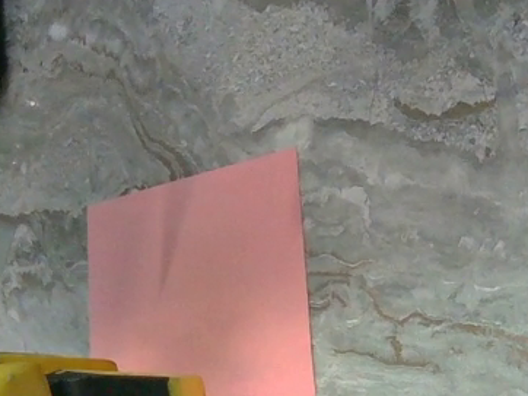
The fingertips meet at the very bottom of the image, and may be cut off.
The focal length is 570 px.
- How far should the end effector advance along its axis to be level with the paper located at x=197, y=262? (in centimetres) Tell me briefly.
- 17.3 cm in the pointing direction.
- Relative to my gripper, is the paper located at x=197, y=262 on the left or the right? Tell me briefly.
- Left, I think.
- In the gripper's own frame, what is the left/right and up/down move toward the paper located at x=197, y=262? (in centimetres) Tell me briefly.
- You'd move 6.5 cm to the left and 9.3 cm down.
